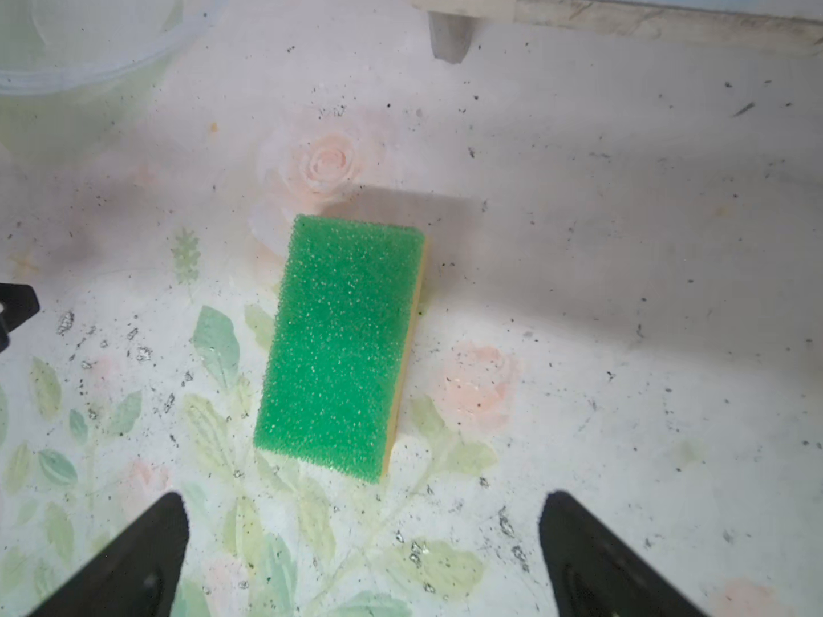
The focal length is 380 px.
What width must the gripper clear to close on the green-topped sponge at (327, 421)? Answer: About 0.068 m
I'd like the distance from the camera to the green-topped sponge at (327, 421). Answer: About 0.188 m
